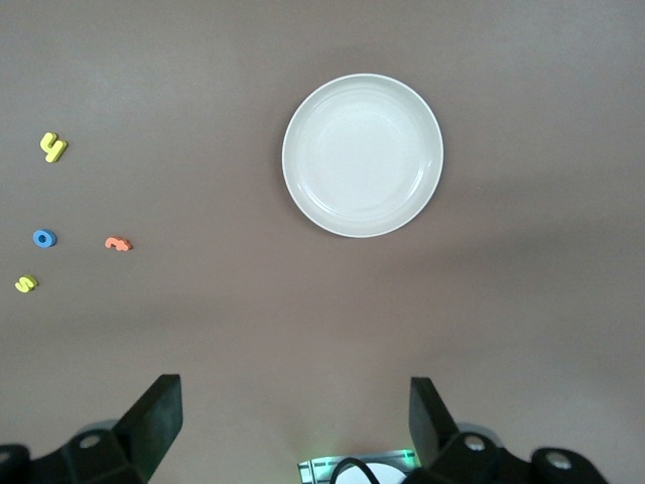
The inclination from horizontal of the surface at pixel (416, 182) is 23 degrees.
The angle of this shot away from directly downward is 17 degrees.
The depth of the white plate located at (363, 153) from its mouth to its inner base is 1.7 cm.
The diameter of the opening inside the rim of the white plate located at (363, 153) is 18.7 cm.
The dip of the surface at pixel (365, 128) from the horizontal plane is 1 degree.
